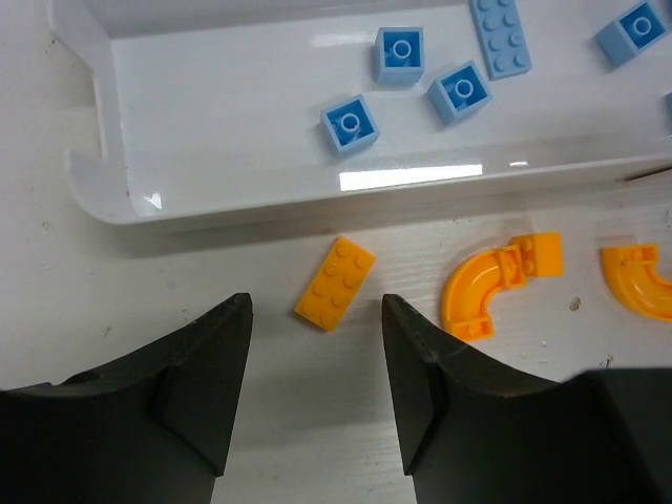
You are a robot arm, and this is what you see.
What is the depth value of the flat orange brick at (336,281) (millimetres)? 147 millimetres
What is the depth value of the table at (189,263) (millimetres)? 152 millimetres
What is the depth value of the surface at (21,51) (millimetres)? 150 millimetres
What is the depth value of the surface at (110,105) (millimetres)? 143 millimetres
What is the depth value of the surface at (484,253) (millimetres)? 154 millimetres
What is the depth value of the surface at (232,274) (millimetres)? 153 millimetres
